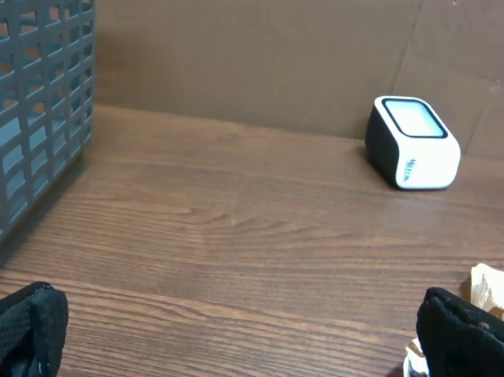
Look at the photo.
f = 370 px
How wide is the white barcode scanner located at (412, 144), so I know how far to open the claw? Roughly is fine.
Looks like 12 centimetres.
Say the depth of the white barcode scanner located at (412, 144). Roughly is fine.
The camera is 46 centimetres from the white barcode scanner located at (412, 144).
